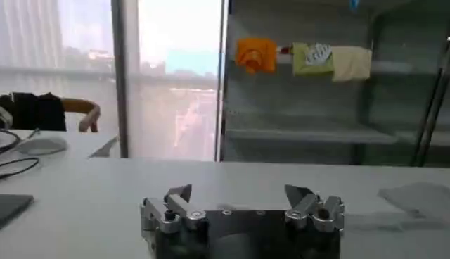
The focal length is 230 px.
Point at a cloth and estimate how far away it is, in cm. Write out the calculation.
Pixel: (256, 49)
Edge pixels: (235, 55), (275, 55)
Apparent span = 275 - 235 = 40 px
Actual span ≈ 18.1 cm
Depth = focal length × actual span / apparent span = 230 × 18.1 / 40 = 104.1 cm
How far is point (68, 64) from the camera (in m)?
1.606
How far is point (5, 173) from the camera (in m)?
0.467
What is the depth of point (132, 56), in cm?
159.2
